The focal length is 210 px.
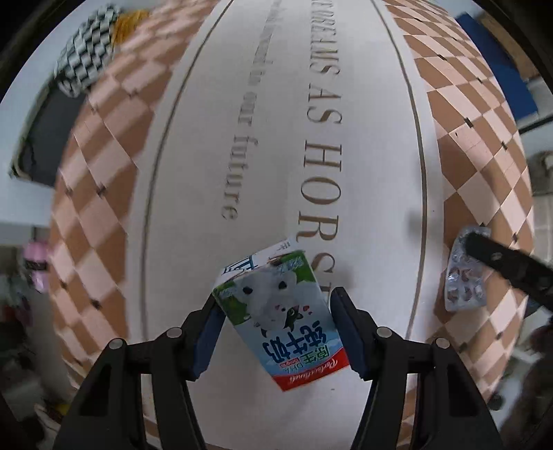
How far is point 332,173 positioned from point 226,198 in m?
0.092

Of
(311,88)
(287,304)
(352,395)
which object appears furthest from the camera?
(311,88)

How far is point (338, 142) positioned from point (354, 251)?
0.318ft

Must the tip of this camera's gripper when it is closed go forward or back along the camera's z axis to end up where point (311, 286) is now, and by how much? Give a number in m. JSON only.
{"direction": "back", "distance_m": 0.036}

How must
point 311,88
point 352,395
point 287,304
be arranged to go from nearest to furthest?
1. point 287,304
2. point 352,395
3. point 311,88

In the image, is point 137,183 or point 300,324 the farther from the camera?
point 137,183

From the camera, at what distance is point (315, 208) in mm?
171

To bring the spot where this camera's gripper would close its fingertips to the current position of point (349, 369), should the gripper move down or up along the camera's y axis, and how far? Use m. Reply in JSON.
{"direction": "down", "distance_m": 0.086}

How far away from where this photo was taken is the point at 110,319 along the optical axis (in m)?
0.179

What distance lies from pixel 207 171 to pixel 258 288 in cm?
13.3

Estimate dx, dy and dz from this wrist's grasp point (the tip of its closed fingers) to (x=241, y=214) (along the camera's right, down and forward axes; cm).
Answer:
(-3.1, -5.1, 4.5)

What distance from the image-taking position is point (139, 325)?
175 millimetres

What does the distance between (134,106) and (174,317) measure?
272 mm

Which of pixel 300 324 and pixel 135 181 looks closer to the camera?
pixel 300 324

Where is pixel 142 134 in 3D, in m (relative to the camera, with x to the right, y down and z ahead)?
(-0.161, -0.119, 0.194)

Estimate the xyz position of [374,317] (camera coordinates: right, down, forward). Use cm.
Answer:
(8.0, 6.9, 15.6)

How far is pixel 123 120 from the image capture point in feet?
0.658

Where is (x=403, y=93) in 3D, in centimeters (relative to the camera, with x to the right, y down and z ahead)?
(14.4, -16.2, 17.4)

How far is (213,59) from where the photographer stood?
7.75 inches

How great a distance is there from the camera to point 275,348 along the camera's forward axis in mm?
97

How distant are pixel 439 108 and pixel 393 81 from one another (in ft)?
0.221

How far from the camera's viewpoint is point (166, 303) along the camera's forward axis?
0.175 meters

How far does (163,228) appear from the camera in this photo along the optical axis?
7.12 inches

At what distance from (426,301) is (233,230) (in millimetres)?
185

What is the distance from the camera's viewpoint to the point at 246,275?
9.3cm

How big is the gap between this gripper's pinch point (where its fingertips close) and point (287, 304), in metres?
0.036

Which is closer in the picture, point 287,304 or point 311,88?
point 287,304
